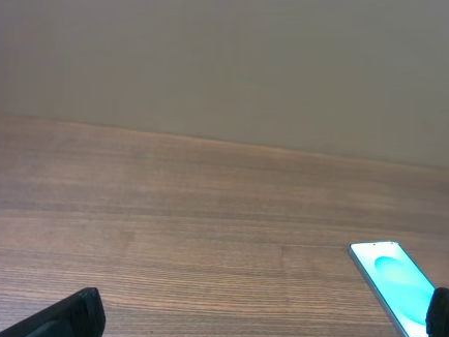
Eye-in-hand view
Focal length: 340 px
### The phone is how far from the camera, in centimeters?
34.9cm

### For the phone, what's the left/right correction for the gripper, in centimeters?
right by 14.0cm

